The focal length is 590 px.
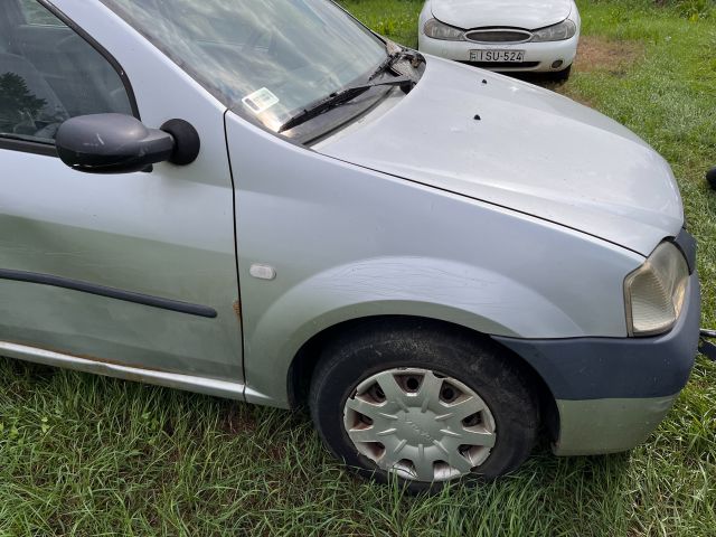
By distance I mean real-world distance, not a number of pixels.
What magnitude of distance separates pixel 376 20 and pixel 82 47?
679 cm

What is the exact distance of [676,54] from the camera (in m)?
6.05

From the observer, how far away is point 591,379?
1.46 m

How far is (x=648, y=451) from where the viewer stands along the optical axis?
192cm

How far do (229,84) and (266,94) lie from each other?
4.3 inches

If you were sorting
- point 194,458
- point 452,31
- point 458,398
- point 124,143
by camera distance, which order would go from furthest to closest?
point 452,31 → point 194,458 → point 458,398 → point 124,143

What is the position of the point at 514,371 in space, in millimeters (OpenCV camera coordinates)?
(410, 272, 1547)

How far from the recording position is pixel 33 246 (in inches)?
66.5

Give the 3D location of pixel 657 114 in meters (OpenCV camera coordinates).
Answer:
(2.24, -1.15, 4.40)

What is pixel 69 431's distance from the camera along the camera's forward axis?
2.03m

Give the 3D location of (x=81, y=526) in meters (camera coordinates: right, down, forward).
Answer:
(-0.83, 0.77, 1.76)

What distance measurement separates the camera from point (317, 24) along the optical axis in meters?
2.13

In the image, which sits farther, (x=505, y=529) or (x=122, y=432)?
(x=122, y=432)

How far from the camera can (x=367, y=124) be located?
171cm

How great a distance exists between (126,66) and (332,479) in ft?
4.40

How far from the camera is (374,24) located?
7.54 metres

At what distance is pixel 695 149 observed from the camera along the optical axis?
392 cm

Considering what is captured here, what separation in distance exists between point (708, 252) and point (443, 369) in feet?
6.66

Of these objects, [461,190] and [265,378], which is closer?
[461,190]

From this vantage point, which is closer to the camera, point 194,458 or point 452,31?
point 194,458

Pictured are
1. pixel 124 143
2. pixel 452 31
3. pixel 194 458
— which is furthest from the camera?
pixel 452 31

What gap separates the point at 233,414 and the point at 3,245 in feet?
3.03

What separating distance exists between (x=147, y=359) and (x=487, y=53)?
12.8 ft
